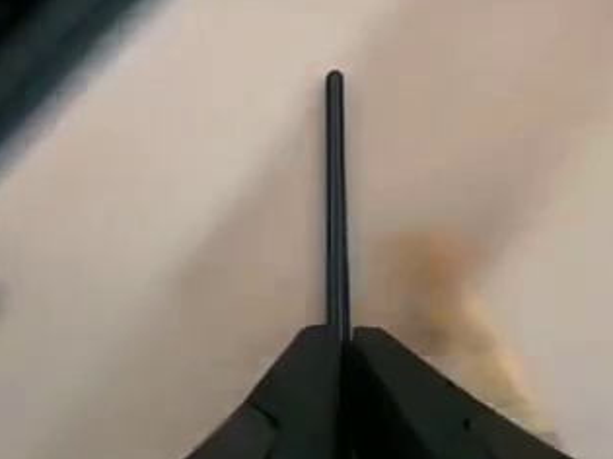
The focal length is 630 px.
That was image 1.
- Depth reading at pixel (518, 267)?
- Its depth is about 9.4 cm.
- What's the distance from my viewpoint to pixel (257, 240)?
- Maybe 9.4 cm.
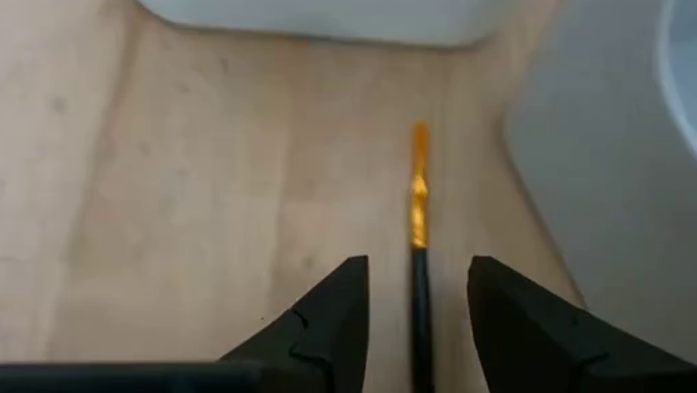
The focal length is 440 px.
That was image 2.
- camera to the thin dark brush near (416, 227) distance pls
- The depth is 11.6 cm.
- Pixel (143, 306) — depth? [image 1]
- I'd say 9.1 cm.
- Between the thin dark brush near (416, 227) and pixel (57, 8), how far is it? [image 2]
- Close to 12.2 cm.
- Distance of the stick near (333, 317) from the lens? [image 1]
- I'd say 9.1 cm.
